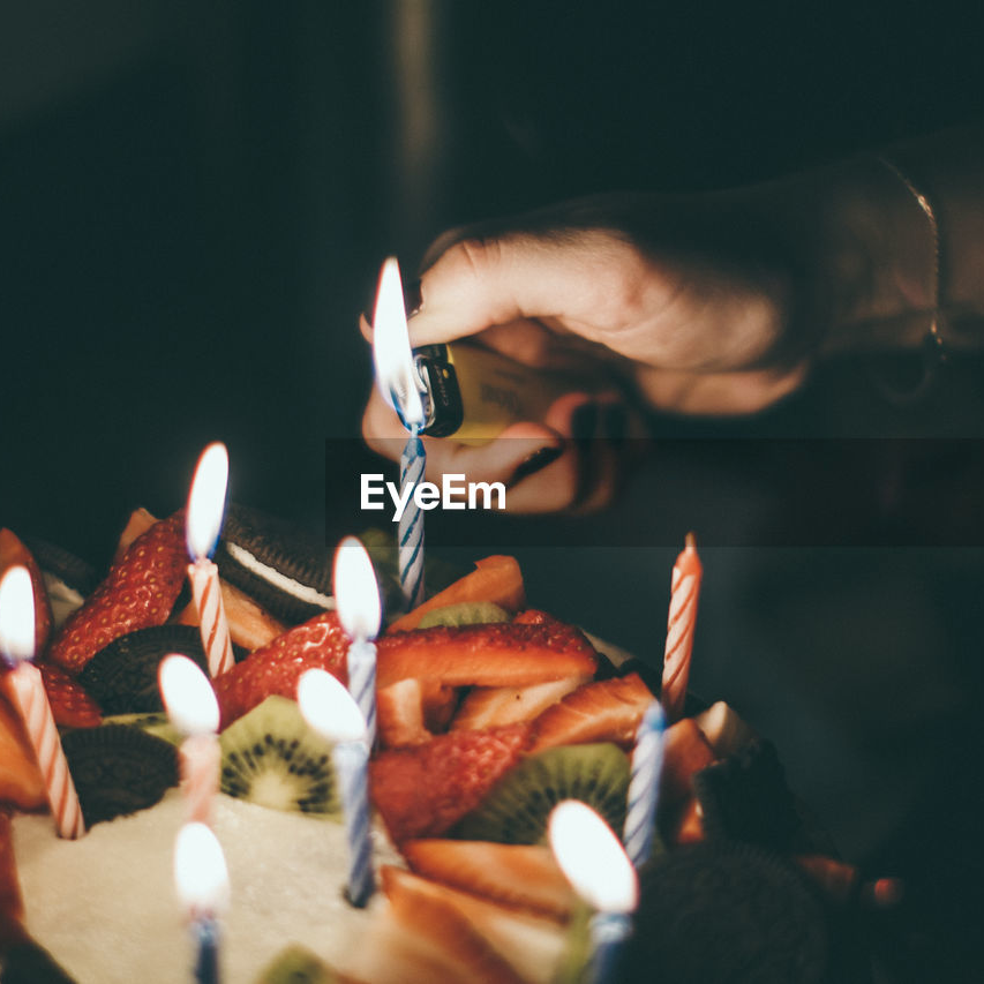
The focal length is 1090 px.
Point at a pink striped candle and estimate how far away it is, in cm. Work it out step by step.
Position in the image: (35, 698)
Edge pixels: (5, 577), (70, 840)
Span in the image = √((70 - 5)² + (840 - 577)²) = 271 px
Actual span ≈ 4.8 cm
Depth = focal length × actual span / span in the image = 1090 × 4.8 / 271 = 19.3 cm
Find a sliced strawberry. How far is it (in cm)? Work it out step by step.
Position in the image: (487, 655)
Edge pixels: (377, 658), (595, 655)
Span in the image = √((595 - 377)² + (658 - 655)²) = 218 px
Actual span ≈ 4.5 cm
Depth = focal length × actual span / span in the image = 1090 × 4.5 / 218 = 22.5 cm
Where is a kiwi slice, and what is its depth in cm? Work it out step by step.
Position in the image: (550, 789)
Edge pixels: (455, 831), (629, 764)
Span in the image = √((629 - 455)² + (831 - 764)²) = 186 px
Actual span ≈ 3.4 cm
Depth = focal length × actual span / span in the image = 1090 × 3.4 / 186 = 19.9 cm
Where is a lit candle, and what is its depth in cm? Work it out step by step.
Position in the image: (408, 414)
Edge pixels: (388, 261), (418, 603)
Span in the image = √((418 - 388)² + (603 - 261)²) = 343 px
Actual span ≈ 7.4 cm
Depth = focal length × actual span / span in the image = 1090 × 7.4 / 343 = 23.5 cm
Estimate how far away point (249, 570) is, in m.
0.256
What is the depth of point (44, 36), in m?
0.342
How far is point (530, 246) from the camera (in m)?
0.282
